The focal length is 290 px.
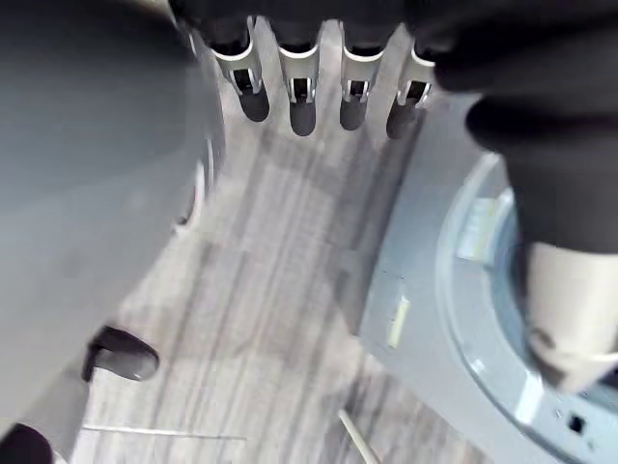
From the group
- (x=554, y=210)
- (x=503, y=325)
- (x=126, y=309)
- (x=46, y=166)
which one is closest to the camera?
(x=46, y=166)

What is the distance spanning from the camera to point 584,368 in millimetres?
168

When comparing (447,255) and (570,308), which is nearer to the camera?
(570,308)

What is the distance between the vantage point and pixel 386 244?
59.4 centimetres

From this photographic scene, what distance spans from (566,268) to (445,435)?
0.91 meters

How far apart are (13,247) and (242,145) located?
51.7 centimetres

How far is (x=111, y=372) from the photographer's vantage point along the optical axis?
0.50m

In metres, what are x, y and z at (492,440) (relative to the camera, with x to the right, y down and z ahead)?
(0.199, 0.227, 0.331)

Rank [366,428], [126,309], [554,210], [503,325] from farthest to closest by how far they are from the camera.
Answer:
[366,428] → [126,309] → [503,325] → [554,210]

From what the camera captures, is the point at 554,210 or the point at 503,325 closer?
the point at 554,210

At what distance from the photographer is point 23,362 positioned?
0.283 feet

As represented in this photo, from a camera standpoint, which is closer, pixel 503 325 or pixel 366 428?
pixel 503 325

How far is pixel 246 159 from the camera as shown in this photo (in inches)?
21.72

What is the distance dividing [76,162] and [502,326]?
1.365ft

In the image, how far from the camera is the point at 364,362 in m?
0.69

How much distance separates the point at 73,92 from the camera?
7.0 centimetres

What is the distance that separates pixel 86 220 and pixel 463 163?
488 millimetres

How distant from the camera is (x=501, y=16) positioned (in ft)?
0.22

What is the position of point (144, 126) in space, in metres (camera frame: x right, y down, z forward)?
(-0.053, -0.035, 0.091)

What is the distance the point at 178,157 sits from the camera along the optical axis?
0.11 meters

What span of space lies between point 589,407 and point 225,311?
51.9 cm

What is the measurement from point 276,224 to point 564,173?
0.52 m

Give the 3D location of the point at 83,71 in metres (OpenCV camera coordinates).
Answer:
(-0.057, -0.041, 0.071)
